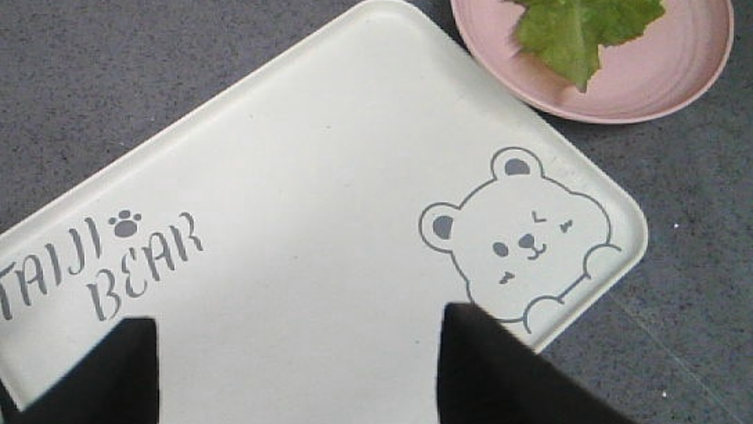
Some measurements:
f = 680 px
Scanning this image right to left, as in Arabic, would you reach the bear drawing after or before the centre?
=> before
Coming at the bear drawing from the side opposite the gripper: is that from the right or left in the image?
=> right
